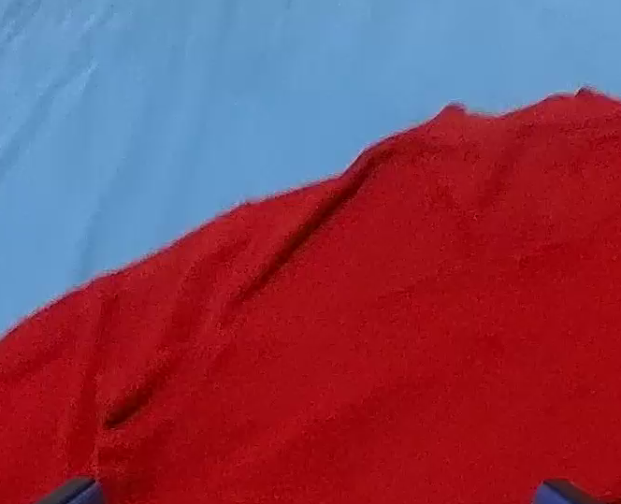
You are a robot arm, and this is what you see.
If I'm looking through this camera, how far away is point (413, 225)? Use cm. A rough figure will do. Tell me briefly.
Looking through the camera, point (413, 225) is about 32 centimeters away.
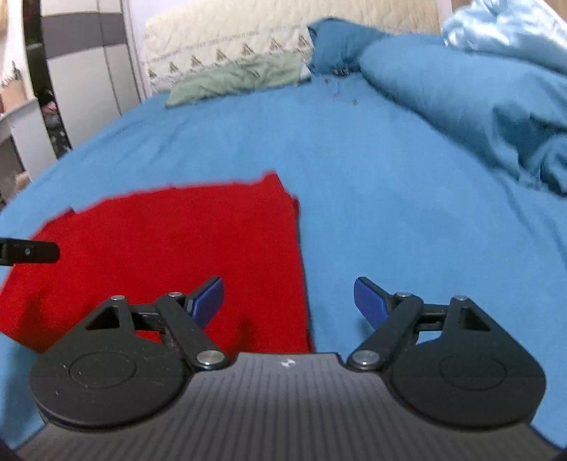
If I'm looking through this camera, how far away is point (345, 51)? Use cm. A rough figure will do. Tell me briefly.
Looking through the camera, point (345, 51) is about 104 centimeters away.
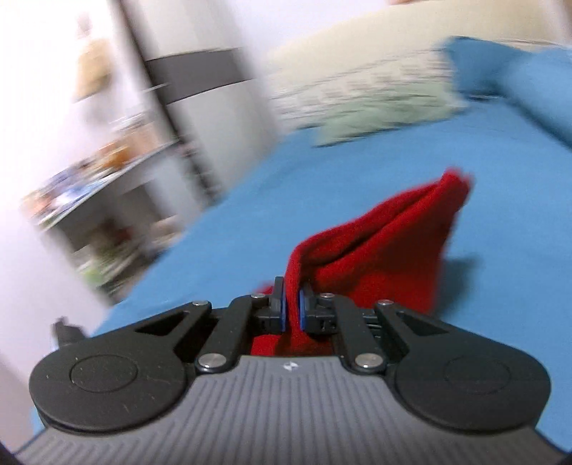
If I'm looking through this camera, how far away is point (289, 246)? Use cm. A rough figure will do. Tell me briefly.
Looking through the camera, point (289, 246) is about 52 centimeters away.
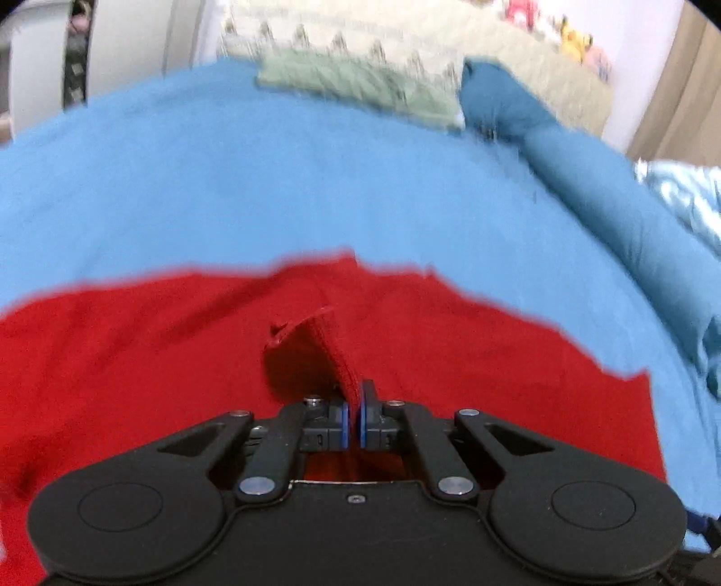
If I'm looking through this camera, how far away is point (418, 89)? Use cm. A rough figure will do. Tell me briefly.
Looking through the camera, point (418, 89) is about 85 centimeters away.
